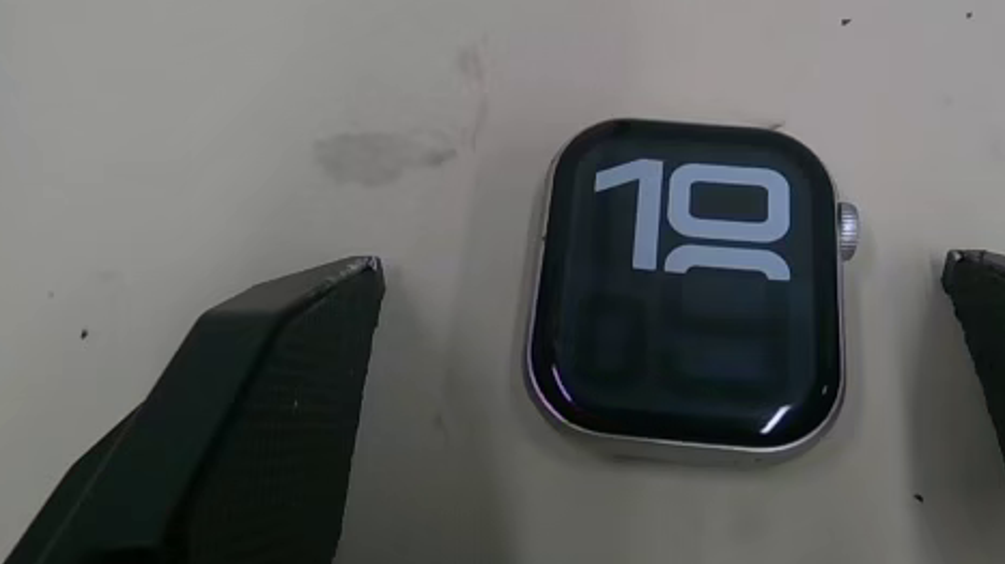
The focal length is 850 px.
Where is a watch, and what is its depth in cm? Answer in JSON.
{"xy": [696, 240], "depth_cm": 9.8}
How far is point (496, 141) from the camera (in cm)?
11.1
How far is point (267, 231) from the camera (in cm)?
10.5
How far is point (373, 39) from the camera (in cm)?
12.0
